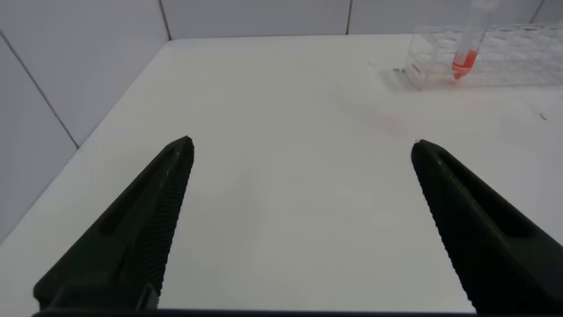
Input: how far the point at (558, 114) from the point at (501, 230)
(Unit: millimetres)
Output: 457 millimetres
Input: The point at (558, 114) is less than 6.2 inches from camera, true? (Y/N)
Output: N
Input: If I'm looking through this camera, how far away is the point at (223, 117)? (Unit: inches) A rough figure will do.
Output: 16 inches
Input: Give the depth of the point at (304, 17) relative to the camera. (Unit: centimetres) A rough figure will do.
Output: 61 centimetres
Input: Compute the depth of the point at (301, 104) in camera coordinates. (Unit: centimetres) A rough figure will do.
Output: 42 centimetres
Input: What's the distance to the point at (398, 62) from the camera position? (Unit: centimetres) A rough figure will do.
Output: 52 centimetres
